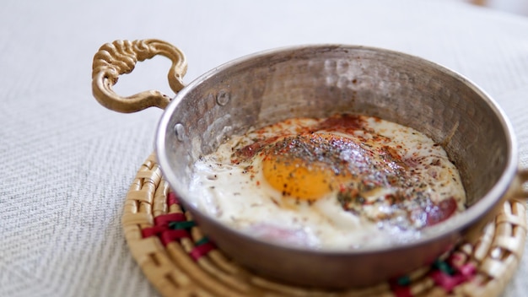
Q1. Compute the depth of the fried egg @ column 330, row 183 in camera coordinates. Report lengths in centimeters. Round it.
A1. 33 centimeters

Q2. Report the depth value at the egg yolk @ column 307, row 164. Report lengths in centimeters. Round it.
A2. 34 centimeters

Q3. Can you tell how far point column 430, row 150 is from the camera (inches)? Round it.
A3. 15 inches

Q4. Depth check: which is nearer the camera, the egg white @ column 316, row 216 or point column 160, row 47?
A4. the egg white @ column 316, row 216

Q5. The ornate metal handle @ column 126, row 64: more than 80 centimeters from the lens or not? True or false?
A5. false

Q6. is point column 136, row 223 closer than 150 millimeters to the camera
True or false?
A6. false

